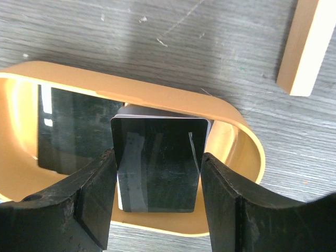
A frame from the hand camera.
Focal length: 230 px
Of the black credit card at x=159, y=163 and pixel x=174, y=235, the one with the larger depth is pixel x=174, y=235.
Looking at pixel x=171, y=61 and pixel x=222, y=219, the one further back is pixel x=171, y=61.
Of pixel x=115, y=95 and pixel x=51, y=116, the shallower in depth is pixel x=115, y=95.
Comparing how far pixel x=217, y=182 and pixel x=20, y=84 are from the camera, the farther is pixel x=20, y=84.
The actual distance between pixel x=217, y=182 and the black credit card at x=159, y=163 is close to 2.0 in.
